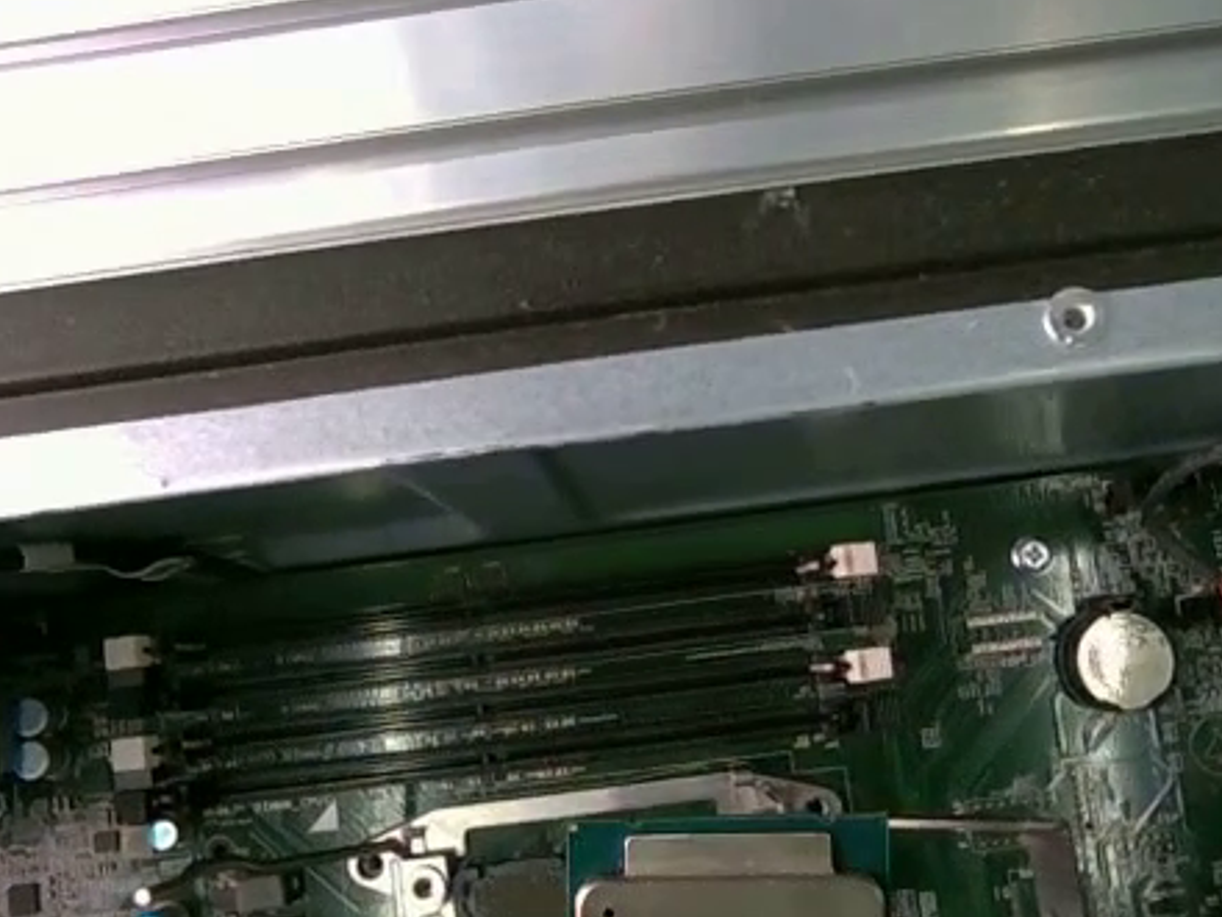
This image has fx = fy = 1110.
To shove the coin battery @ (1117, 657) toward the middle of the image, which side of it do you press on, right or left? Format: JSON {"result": "right"}
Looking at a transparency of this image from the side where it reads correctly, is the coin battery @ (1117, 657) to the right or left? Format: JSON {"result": "right"}
